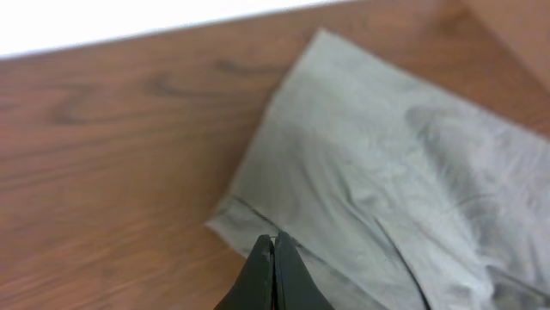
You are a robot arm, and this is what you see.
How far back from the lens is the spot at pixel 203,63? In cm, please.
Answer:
31 cm
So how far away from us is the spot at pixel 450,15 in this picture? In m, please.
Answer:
0.40 m
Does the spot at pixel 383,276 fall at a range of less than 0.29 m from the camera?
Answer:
yes
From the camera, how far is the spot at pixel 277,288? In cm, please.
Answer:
7 cm
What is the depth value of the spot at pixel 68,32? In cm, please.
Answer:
28 cm
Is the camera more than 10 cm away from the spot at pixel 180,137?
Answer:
yes
